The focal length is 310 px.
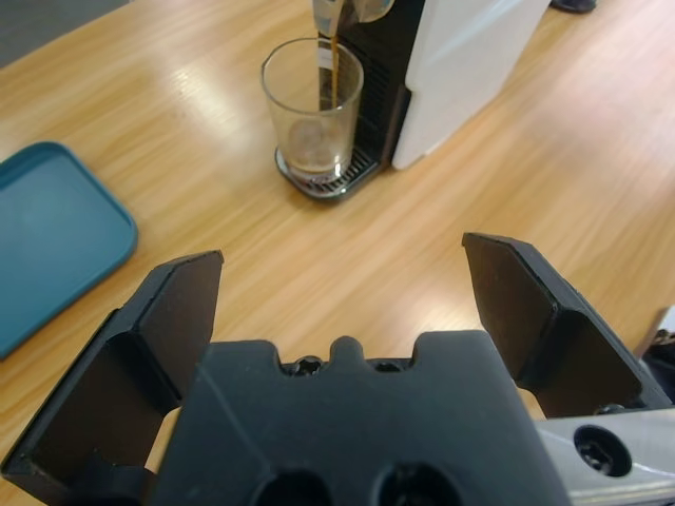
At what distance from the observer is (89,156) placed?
1.001ft

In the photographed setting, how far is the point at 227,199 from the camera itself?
0.30 metres

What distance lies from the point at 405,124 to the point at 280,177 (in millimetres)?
128

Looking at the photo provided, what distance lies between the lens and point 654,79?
39.6cm

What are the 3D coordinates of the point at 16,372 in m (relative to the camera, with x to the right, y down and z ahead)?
(-0.258, 0.078, 0.238)

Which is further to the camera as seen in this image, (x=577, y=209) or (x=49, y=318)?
(x=577, y=209)

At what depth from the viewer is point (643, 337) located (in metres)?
0.28

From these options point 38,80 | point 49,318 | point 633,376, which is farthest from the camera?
point 38,80

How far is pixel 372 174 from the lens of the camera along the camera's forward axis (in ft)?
0.98

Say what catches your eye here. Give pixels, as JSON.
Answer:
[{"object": "glass", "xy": [313, 117]}]

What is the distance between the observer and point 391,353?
0.854 feet

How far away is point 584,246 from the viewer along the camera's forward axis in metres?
0.30

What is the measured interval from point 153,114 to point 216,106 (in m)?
0.07

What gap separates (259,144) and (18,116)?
0.26 m

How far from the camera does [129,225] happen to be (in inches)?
11.08

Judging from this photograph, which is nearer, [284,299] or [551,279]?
[551,279]

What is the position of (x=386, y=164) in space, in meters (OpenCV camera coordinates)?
(0.041, -0.105, 0.304)

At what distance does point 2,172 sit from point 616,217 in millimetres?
605
